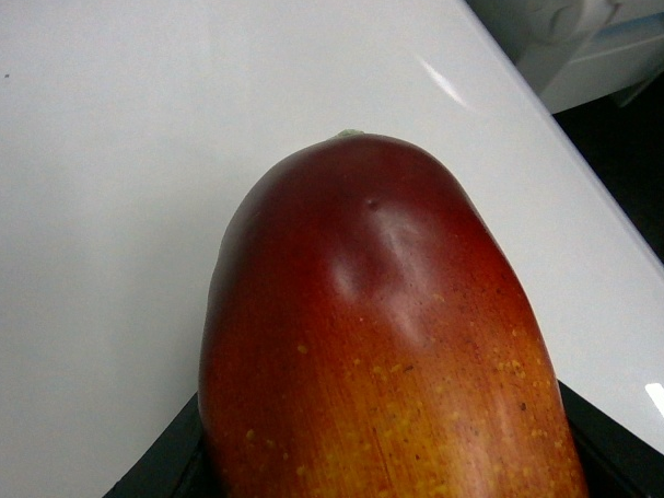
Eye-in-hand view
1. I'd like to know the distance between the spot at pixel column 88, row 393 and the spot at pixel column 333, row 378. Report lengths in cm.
Looks like 8.1 cm.
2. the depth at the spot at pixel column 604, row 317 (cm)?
Its depth is about 14.6 cm.
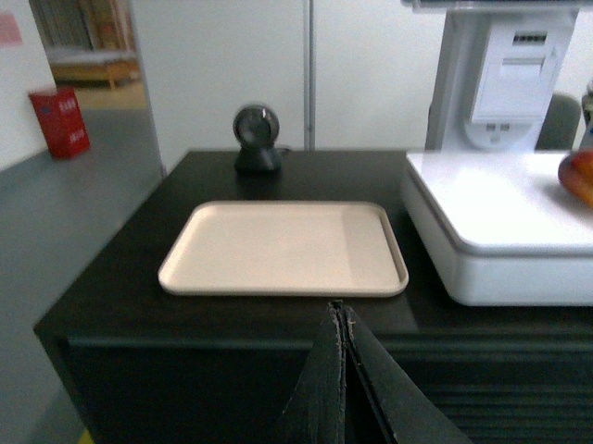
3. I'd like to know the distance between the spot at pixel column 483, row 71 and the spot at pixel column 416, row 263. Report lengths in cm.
Looks like 33.2 cm.
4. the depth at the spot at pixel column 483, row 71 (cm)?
Its depth is about 57.7 cm.
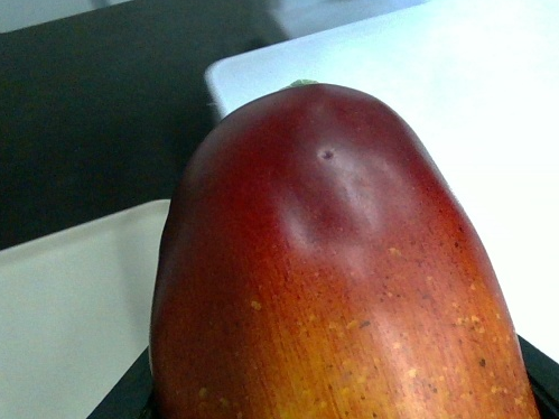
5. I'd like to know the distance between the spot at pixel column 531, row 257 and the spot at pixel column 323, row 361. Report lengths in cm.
Looks like 18.5 cm.
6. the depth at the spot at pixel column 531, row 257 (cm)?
Its depth is about 20.9 cm.
